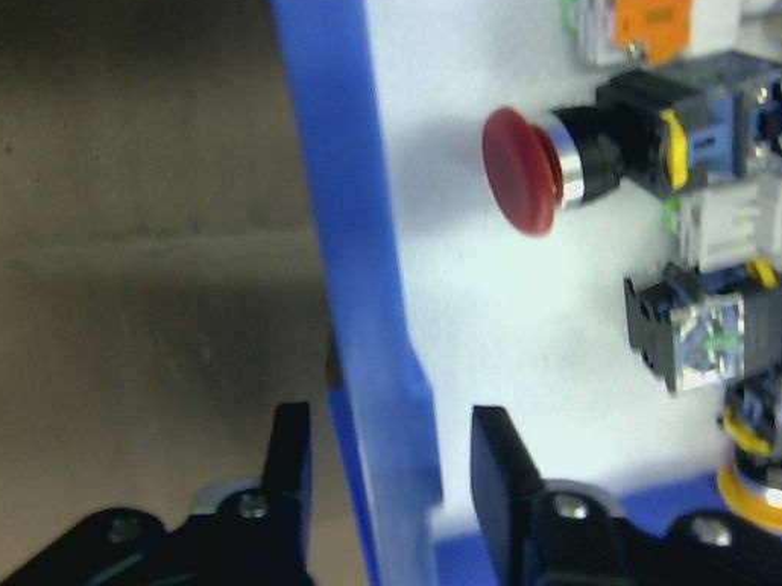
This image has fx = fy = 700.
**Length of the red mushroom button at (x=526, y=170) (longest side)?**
1.6 inches

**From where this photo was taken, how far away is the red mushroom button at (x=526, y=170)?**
7.9 inches

